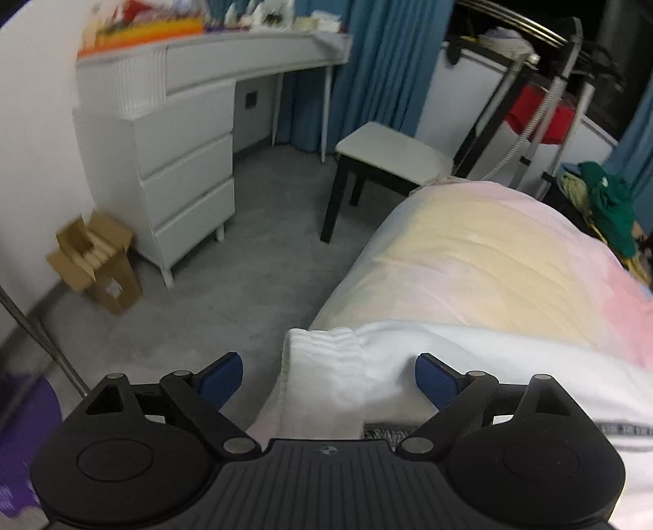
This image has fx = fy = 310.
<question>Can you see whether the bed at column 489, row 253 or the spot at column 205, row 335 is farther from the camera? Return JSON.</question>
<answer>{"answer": "spot at column 205, row 335"}</answer>
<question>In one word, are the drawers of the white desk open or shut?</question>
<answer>Shut</answer>
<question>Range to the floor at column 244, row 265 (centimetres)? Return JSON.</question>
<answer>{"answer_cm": 112.3}</answer>
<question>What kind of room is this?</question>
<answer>It looks like a bedroom with a grey floor, a white desk and blue curtains.</answer>
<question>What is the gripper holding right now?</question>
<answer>The gripper isn't holding anything; its jaws are apart and empty.</answer>
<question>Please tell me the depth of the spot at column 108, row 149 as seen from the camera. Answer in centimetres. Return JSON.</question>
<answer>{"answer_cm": 61.3}</answer>
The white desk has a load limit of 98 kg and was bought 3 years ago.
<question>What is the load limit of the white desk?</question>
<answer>The white desk has a load limit of 98 kg.</answer>
